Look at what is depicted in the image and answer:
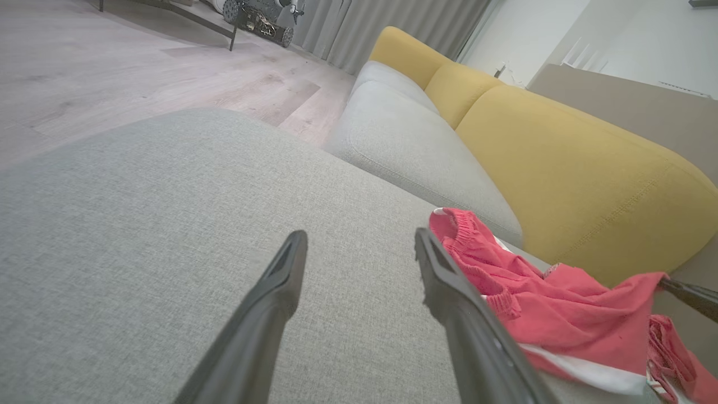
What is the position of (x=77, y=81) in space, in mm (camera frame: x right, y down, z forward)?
(-945, -447, 865)

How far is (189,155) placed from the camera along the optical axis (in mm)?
283

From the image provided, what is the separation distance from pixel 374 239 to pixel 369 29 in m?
3.64

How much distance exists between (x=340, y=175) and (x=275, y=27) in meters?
3.07

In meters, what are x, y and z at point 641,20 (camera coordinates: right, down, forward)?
(1.497, -1.031, 1.337)

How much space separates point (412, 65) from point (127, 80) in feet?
7.48

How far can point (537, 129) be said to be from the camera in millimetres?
937

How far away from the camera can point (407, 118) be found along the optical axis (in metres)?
0.98

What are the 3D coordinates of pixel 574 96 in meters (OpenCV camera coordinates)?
(1.036, -0.570, 1.278)

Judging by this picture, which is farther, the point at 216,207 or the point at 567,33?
the point at 567,33

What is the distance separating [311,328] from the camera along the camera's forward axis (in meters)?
0.19

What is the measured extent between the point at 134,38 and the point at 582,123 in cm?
196.8

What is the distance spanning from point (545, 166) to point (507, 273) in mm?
696

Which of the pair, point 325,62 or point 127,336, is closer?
point 127,336

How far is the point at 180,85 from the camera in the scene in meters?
1.17

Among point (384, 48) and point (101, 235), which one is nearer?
point (101, 235)

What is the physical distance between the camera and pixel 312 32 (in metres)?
3.22

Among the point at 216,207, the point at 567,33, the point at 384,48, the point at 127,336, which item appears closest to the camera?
the point at 127,336

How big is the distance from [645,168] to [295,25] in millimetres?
3269

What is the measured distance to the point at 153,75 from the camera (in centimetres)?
112.7

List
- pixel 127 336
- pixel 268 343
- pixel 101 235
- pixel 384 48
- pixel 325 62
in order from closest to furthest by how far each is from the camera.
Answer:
1. pixel 268 343
2. pixel 127 336
3. pixel 101 235
4. pixel 384 48
5. pixel 325 62

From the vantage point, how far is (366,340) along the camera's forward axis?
203 millimetres

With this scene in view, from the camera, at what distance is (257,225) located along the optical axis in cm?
24.2
